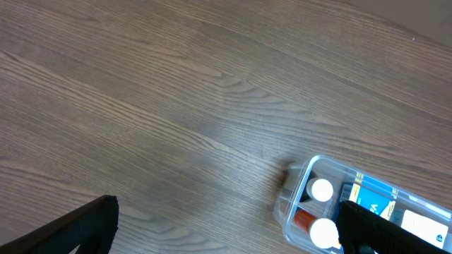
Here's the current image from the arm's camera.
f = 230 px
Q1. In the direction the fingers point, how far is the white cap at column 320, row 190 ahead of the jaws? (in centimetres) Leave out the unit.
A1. 16.6

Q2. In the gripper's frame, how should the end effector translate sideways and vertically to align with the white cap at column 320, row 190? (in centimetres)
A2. right 12.6; down 13.7

